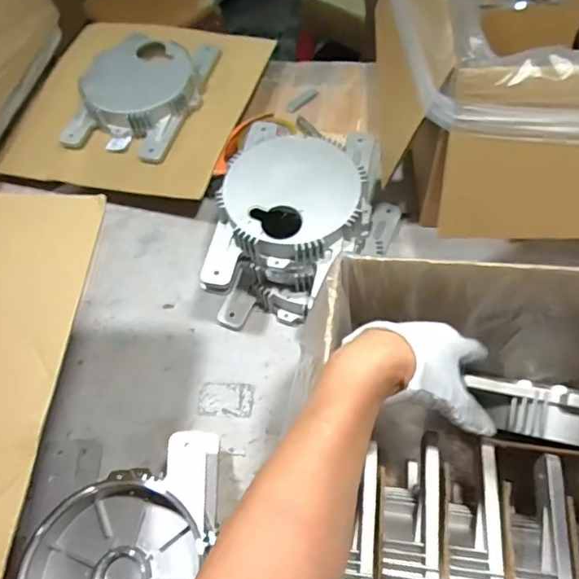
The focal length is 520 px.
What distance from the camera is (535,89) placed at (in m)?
0.54

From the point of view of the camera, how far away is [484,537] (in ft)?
1.33

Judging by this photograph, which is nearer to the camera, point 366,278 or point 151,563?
point 366,278

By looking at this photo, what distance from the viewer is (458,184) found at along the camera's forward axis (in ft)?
2.07

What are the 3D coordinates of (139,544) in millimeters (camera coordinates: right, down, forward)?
(-159, 270, 553)

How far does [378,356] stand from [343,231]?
0.32 metres

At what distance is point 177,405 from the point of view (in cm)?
68.1

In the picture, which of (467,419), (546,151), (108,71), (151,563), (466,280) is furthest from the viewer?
(108,71)

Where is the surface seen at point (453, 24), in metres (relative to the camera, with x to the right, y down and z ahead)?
(0.179, -0.290, 0.572)

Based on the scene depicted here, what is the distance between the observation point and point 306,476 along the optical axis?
304mm

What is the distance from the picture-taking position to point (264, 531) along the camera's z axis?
0.922 ft

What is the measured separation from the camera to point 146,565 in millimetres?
543

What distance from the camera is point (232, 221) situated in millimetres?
644

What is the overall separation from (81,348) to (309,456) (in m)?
0.51

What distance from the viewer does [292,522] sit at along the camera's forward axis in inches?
11.29

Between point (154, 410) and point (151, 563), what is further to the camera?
point (154, 410)

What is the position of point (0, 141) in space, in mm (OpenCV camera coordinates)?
(-487, -250, 895)

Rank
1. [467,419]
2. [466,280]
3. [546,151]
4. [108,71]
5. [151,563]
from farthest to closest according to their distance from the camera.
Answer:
[108,71], [546,151], [151,563], [466,280], [467,419]

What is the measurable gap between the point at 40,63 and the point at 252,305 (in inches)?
24.87

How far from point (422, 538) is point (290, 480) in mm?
169

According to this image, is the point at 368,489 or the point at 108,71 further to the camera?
the point at 108,71

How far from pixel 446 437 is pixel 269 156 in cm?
41.8

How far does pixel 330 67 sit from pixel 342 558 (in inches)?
35.37
